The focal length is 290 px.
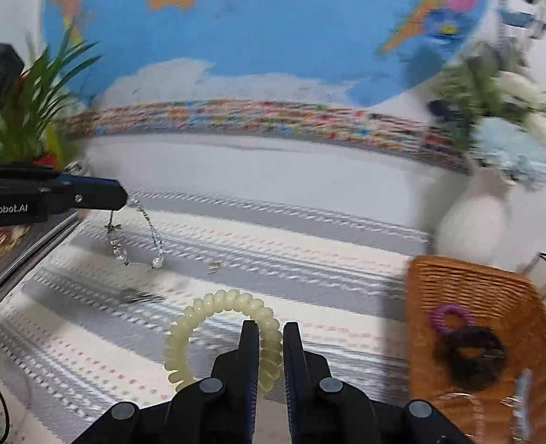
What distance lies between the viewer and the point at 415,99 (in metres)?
0.346

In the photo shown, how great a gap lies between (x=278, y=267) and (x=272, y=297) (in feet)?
0.179

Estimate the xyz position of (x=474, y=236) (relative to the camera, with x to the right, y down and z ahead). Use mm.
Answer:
(251, 10, 297)

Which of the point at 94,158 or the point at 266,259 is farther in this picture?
the point at 94,158

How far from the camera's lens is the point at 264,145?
0.447 meters

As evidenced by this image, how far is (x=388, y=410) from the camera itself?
6.5cm

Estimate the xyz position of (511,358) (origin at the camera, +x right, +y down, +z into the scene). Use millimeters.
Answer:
(275, 145, 216)

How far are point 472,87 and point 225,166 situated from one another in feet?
1.322

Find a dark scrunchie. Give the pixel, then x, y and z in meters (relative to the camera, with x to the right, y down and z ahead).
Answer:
(470, 357), at (0.175, 0.113, 0.189)

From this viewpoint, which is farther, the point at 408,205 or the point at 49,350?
the point at 408,205

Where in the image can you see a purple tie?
(451, 317)

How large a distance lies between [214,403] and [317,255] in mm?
338

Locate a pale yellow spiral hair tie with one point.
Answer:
(198, 315)

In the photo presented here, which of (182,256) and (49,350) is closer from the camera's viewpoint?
(49,350)

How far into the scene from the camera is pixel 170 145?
49.0cm

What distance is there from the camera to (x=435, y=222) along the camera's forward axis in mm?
421

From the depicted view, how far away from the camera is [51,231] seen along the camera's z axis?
1.334 feet

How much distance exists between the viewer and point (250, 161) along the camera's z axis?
46.7cm

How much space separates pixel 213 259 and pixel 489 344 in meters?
0.359

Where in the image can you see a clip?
[521,404]

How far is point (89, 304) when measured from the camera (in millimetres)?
305

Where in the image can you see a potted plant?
(33,113)

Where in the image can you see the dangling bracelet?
(151, 235)
